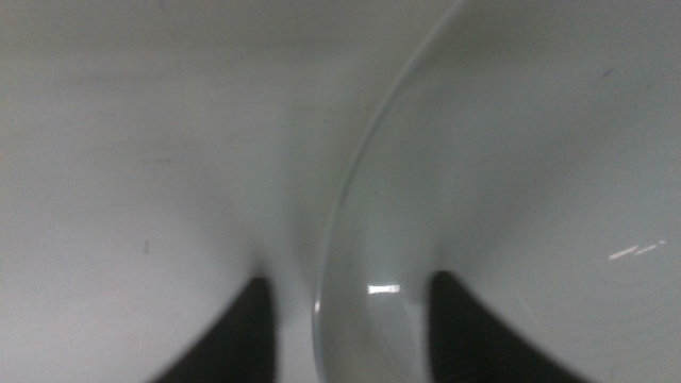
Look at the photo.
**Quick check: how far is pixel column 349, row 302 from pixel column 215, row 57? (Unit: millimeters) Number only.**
60

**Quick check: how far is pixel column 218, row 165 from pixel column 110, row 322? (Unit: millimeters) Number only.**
40

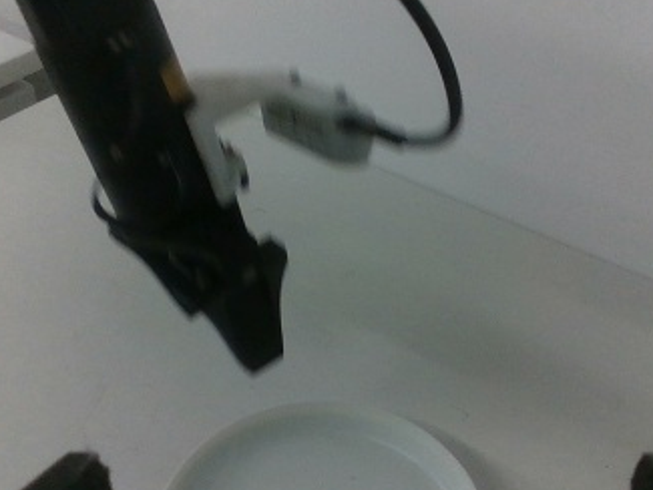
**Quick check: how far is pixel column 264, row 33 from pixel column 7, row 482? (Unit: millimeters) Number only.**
475

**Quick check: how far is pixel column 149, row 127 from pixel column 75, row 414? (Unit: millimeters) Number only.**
267

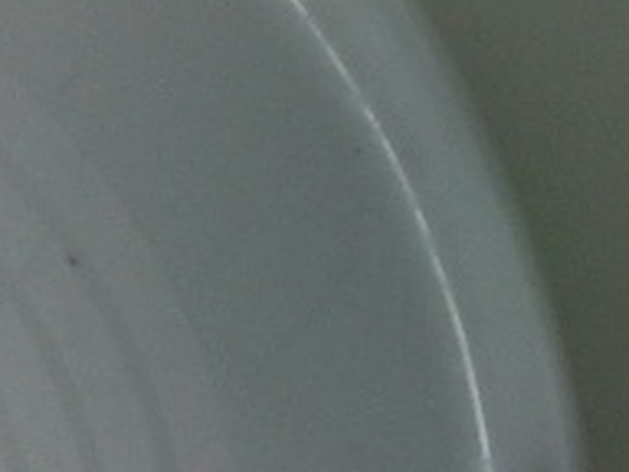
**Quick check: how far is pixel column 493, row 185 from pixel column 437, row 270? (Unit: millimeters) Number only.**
10

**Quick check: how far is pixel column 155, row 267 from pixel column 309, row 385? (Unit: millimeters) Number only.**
17

